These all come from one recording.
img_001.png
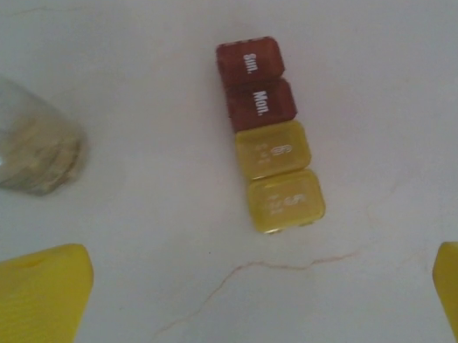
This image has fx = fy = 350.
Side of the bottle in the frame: left.
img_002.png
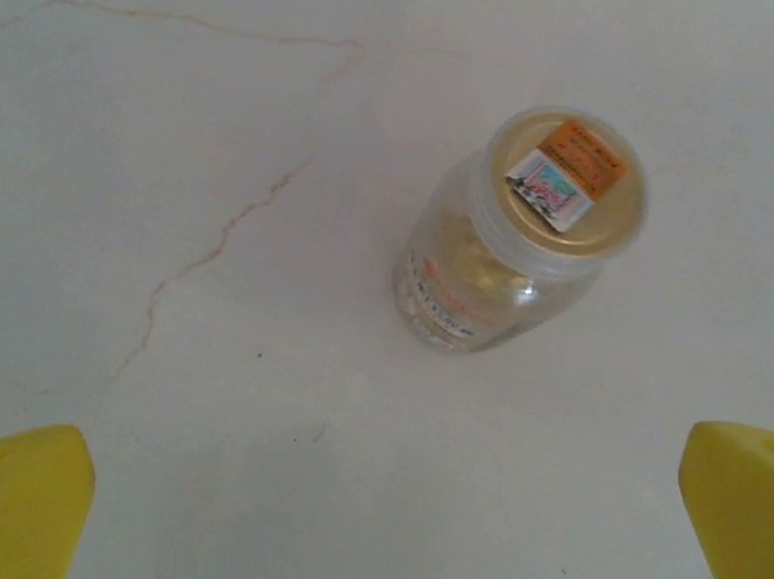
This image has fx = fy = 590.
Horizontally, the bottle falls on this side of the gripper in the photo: right
